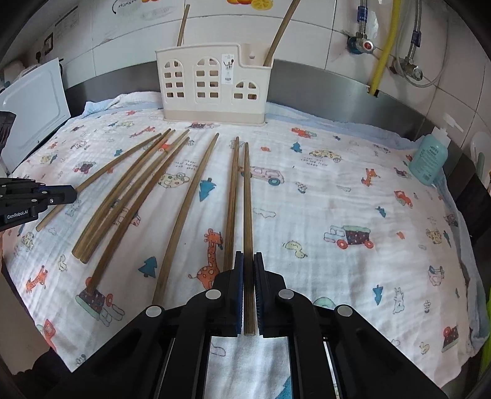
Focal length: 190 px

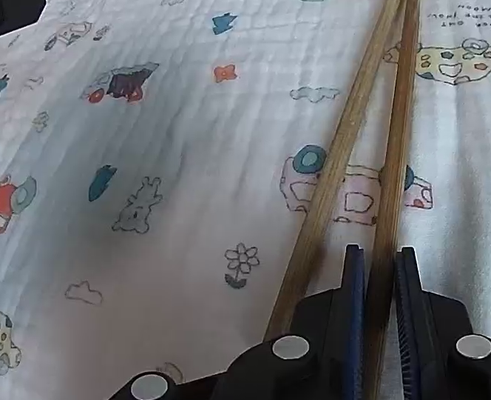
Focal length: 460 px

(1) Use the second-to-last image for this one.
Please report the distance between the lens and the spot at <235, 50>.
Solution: 0.217m
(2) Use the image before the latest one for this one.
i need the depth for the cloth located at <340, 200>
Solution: 0.201m
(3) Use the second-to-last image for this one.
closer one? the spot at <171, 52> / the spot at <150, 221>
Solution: the spot at <150, 221>
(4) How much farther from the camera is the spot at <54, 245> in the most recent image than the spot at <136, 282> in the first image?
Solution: 0.073m
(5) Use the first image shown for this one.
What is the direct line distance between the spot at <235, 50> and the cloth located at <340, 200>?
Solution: 0.251m
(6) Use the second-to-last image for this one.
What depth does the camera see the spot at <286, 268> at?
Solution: 0.144m
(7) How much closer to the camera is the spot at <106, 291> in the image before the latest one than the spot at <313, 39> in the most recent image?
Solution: 0.089m
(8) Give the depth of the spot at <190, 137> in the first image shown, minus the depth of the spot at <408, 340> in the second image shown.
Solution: 0.188m
